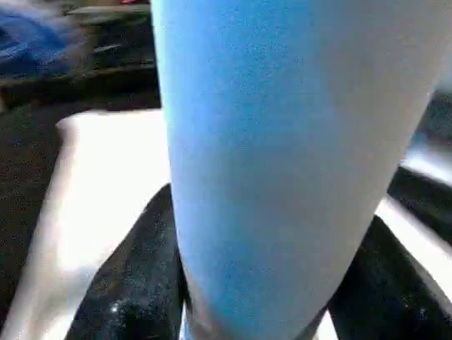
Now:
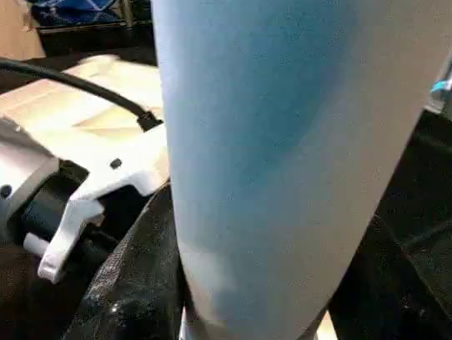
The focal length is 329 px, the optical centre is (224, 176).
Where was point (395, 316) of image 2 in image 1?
on the gripper
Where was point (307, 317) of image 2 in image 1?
on the gripper
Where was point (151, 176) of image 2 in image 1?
hidden
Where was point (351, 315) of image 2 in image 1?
on the gripper
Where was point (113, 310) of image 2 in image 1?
on the gripper
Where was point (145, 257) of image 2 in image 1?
on the gripper
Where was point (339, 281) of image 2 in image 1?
on the gripper
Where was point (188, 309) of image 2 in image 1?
on the gripper
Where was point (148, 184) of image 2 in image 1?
out of view
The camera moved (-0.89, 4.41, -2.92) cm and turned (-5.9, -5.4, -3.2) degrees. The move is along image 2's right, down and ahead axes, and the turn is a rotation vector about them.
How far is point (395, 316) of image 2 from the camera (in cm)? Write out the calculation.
Same point in image 1: it moves with the camera, so can't triangulate
Depth ≈ 6.1 cm
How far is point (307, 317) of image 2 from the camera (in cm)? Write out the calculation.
Same point in image 1: it moves with the camera, so can't triangulate
Depth ≈ 7.6 cm
